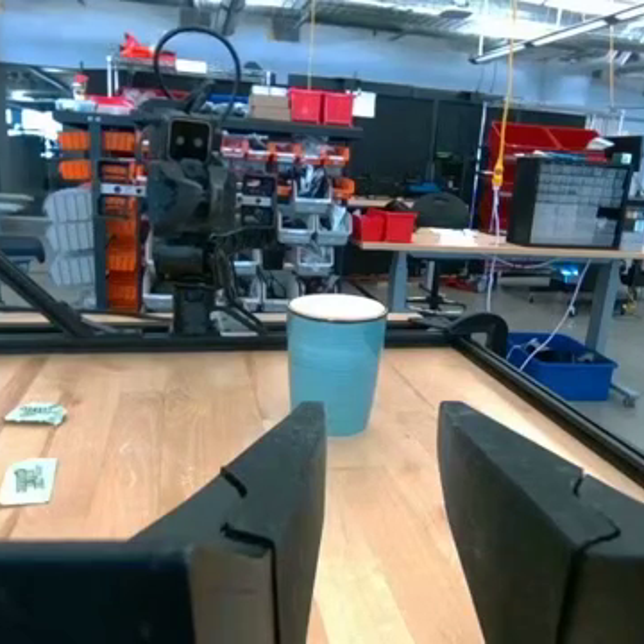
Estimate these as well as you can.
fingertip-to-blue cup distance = 15.3 inches
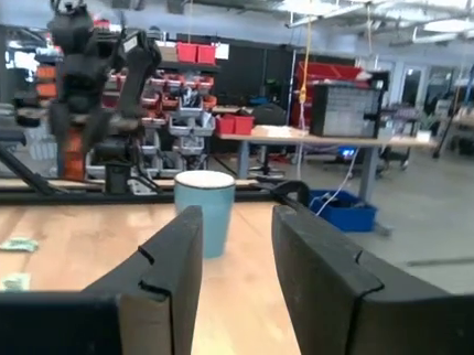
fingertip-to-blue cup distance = 15.6 inches
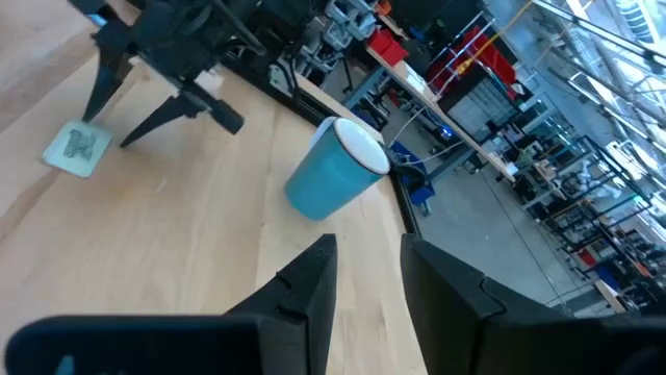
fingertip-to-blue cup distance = 11.3 inches
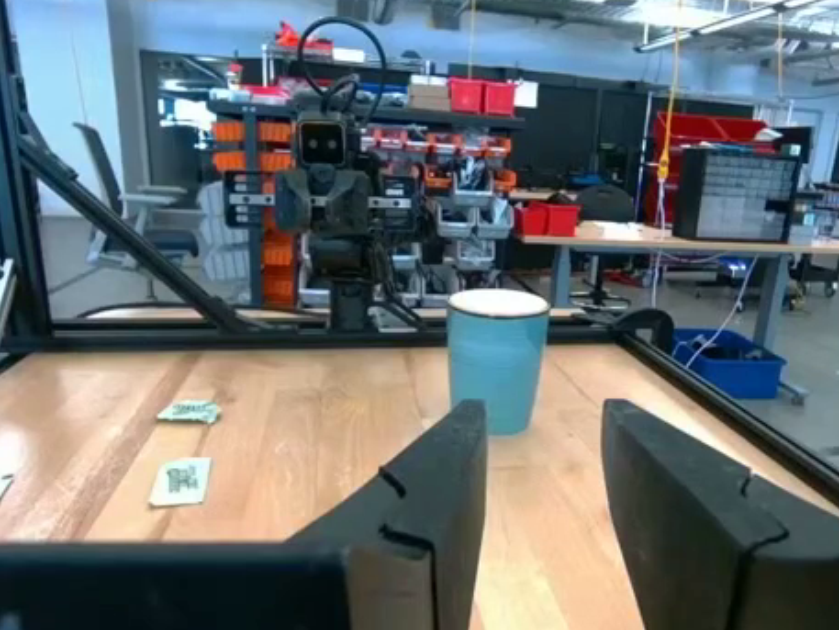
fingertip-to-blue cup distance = 15.3 inches
